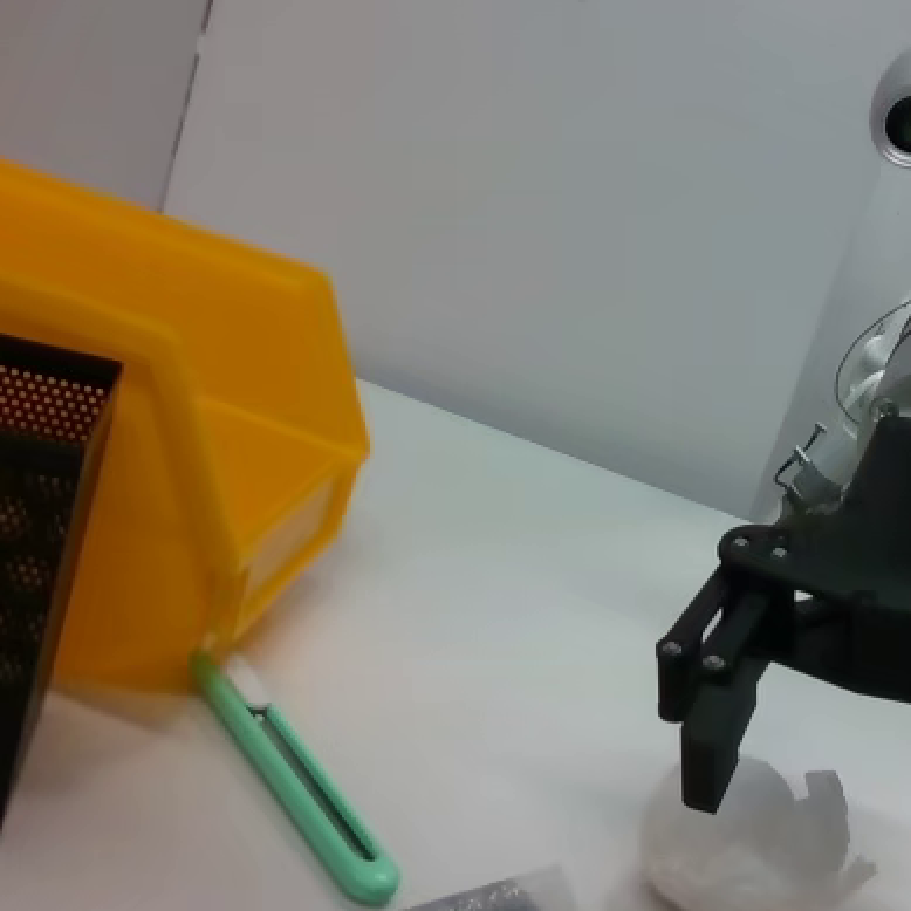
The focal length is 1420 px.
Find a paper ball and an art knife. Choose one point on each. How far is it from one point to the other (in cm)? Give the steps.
Paper ball: pixel (750, 855), depth ≈ 42.5 cm
Art knife: pixel (293, 781), depth ≈ 41.1 cm
Offset across the image ≈ 13.5 cm
Depth offset = 42.5 − 41.1 = 1.4 cm
Total distance = √(offset across the image² + depth offset²) = √(13.5² + 1.4²) = 13.6 cm
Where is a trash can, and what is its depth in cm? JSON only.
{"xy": [167, 406], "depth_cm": 40.4}
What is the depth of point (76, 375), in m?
0.391
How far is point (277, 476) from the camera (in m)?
0.523
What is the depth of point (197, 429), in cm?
40.7
